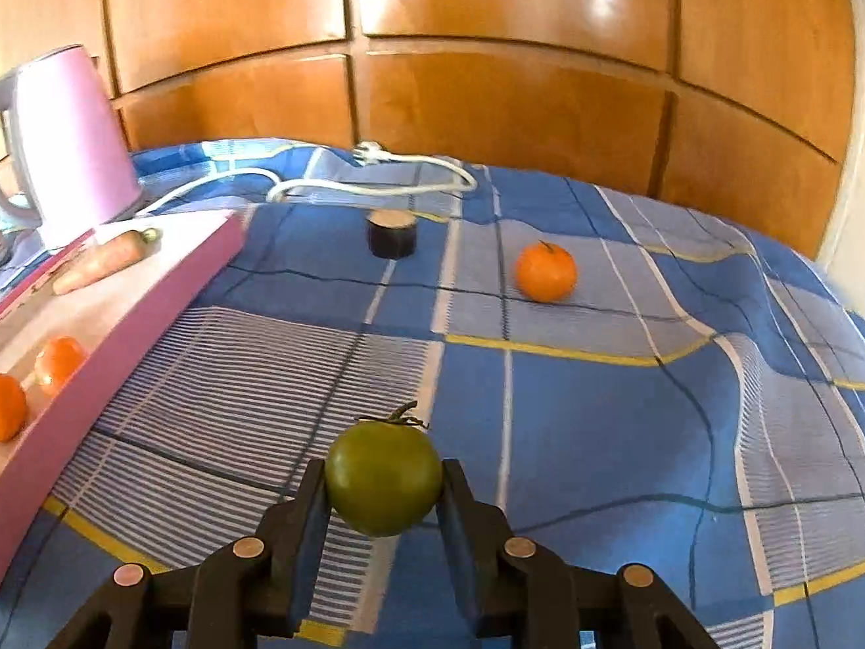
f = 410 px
**Question:** open gripper how much for the green tomato at x=383, y=477 (millimetres)? Number only.
**Answer:** 33

**Question:** which one closer to camera, the checked bedcover at x=622, y=430 or the green tomato at x=383, y=477?
**Answer:** green tomato

